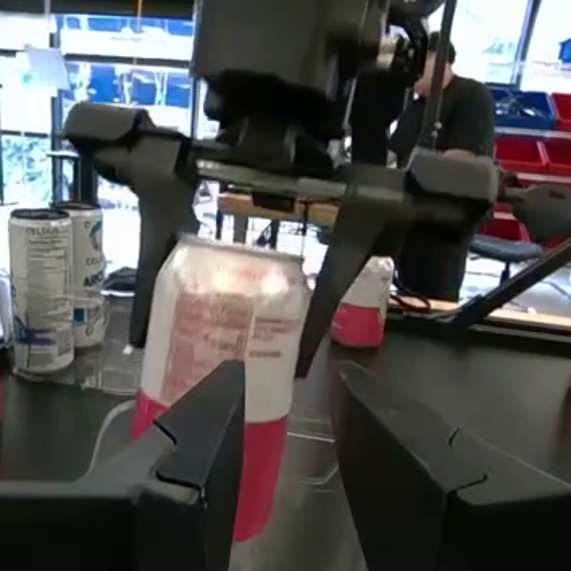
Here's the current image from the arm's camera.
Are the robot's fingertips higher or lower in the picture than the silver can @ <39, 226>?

In the picture, the robot's fingertips appear lower than the silver can @ <39, 226>.

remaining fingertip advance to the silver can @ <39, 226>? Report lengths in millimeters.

About 386 mm along the axis.

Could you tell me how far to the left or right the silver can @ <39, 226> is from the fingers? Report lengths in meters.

From here, 0.201 m to the left.

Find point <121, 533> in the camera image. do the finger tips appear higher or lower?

In the camera image, the finger tips appear higher than point <121, 533>.

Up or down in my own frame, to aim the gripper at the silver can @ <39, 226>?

Go down.

